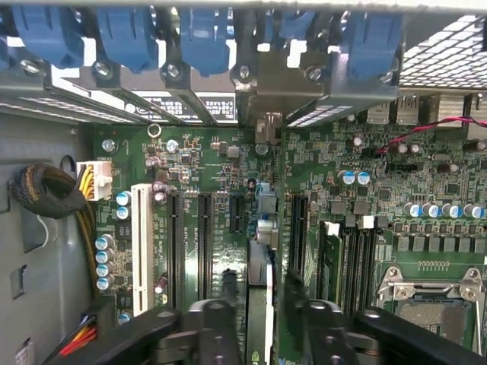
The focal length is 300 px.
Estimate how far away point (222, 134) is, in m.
0.195
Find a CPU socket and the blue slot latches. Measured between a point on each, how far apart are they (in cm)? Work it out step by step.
CPU socket: pixel (434, 296), depth ≈ 20.6 cm
Blue slot latches: pixel (190, 34), depth ≈ 7.1 cm
Offset in the image plane ≈ 18.5 cm
Depth offset = 20.6 − 7.1 = 13.5 cm
Total distance = √(offset in the image plane² + depth offset²) = √(18.5² + 13.5²) = 22.9 cm
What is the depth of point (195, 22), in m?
0.069
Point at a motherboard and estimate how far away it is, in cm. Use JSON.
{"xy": [212, 151], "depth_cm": 19.6}
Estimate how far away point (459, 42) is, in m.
0.095
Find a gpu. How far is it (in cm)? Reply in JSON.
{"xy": [261, 255], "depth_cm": 14.1}
